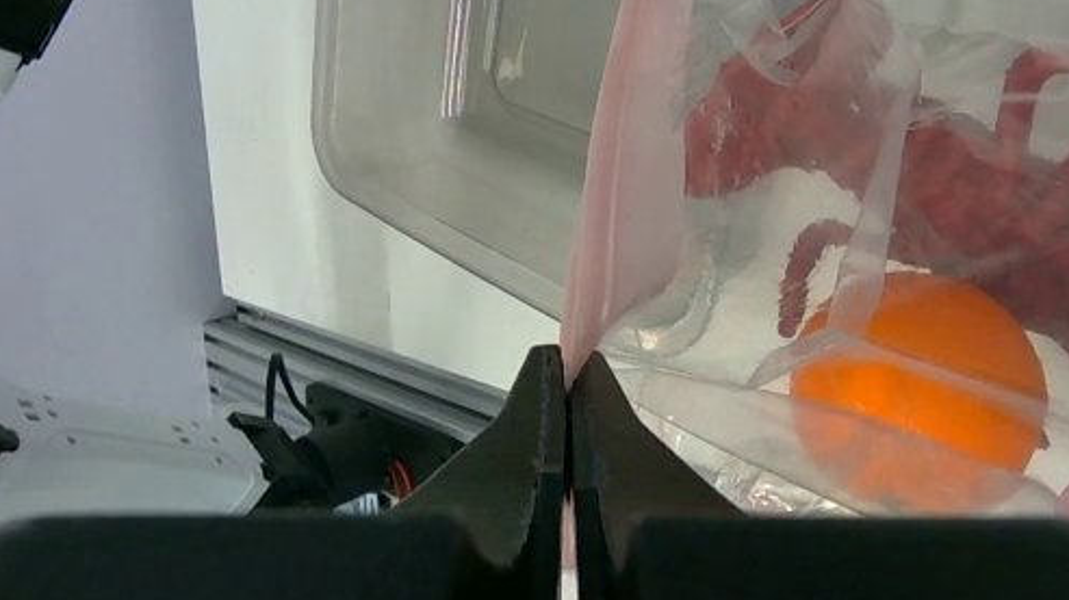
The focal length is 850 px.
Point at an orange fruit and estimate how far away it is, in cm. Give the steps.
Location: (933, 319)
Endpoints: (845, 485), (1010, 317)
Apparent size = sqrt((1010 - 845)^2 + (485 - 317)^2) = 235 px
True size ≈ 7.4 cm
Depth = focal length * true size / apparent size = 850 * 7.4 / 235 = 26.8 cm
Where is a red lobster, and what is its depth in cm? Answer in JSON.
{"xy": [1007, 219], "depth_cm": 29.0}
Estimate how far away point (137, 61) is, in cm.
80.1
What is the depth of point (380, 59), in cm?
54.9
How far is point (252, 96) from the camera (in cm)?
74.9
